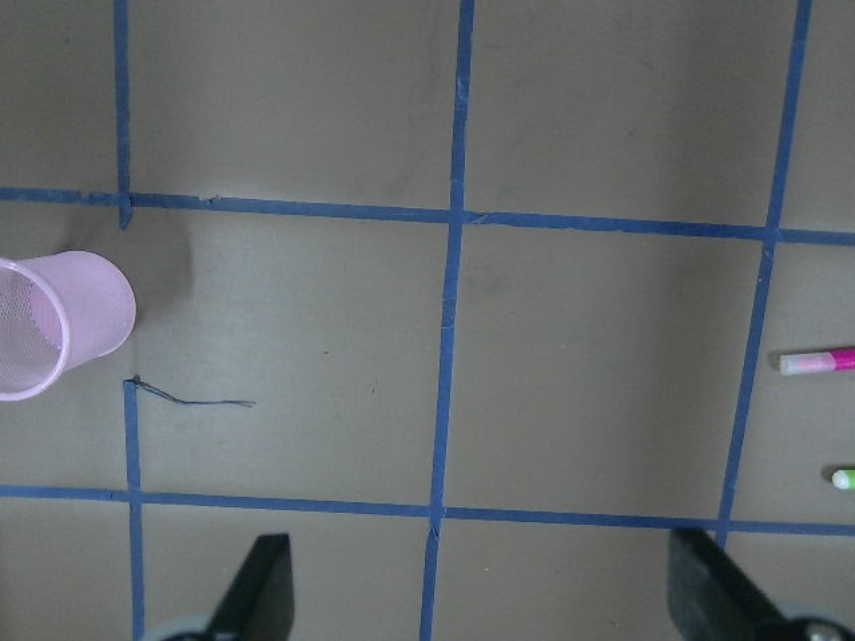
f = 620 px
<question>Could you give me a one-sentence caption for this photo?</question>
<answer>A robot gripper's view of a grey surface marked with blue lines, with a mesh cup and two pens near the edges.</answer>
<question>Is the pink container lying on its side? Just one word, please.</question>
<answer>Yes</answer>
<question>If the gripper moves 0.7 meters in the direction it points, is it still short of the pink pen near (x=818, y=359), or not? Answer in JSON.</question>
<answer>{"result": false}</answer>
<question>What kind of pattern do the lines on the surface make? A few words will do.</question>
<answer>A grid of rectangles</answer>
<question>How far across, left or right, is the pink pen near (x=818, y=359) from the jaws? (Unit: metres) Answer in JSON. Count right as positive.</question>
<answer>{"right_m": 0.286}</answer>
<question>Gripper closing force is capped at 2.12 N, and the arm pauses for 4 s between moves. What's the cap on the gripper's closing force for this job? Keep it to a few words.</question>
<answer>2.12 N</answer>
